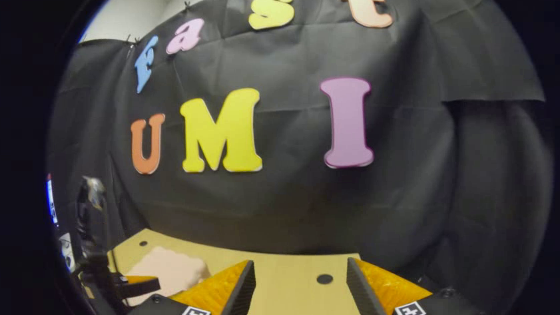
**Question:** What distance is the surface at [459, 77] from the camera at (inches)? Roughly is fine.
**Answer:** 20

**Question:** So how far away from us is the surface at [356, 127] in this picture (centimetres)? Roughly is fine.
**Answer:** 65

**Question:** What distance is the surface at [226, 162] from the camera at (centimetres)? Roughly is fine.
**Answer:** 77

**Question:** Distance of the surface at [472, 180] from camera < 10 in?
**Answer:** No

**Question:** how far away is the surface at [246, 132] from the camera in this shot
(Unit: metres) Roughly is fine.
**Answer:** 0.74

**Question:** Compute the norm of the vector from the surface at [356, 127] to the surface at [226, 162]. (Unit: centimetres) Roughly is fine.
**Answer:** 46

